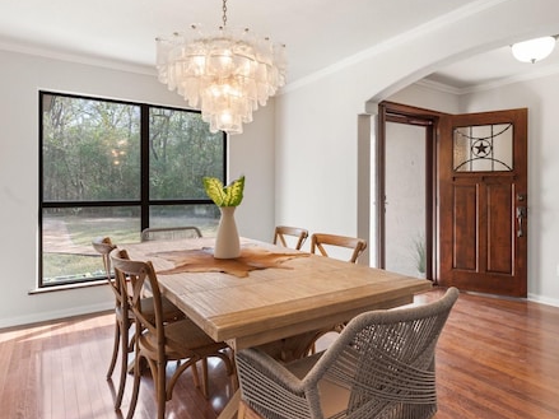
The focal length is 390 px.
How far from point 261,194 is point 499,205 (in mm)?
2656

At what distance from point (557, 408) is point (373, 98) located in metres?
2.48

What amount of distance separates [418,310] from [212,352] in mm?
1140

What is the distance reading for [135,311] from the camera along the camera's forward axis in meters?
1.79

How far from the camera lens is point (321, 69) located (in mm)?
3785

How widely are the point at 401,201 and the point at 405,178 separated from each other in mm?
306

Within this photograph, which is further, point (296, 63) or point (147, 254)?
point (296, 63)

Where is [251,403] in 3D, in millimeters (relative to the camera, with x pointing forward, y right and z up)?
(1321, -86, -639)

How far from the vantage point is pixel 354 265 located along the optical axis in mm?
2024

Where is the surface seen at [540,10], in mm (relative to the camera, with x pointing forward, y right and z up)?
(1987, 1467, 1117)

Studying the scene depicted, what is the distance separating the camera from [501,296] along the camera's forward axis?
12.9ft

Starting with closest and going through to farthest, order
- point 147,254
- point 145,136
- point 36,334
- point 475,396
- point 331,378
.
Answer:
point 331,378 → point 475,396 → point 147,254 → point 36,334 → point 145,136

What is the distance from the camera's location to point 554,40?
277 cm

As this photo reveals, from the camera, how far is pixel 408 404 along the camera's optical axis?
1.17 metres

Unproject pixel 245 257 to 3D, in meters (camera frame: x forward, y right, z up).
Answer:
(2.26, -0.19, -0.27)

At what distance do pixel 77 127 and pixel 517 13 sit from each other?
3.69 metres

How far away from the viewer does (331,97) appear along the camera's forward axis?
3.74 meters

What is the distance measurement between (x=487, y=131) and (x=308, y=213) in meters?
2.15

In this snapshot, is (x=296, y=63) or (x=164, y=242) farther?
(x=296, y=63)

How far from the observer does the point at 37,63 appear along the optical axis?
3510 millimetres

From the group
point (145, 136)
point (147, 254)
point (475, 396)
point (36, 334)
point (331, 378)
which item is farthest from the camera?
point (145, 136)

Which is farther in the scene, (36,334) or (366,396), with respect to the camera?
(36,334)

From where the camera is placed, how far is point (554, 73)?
3.52 metres
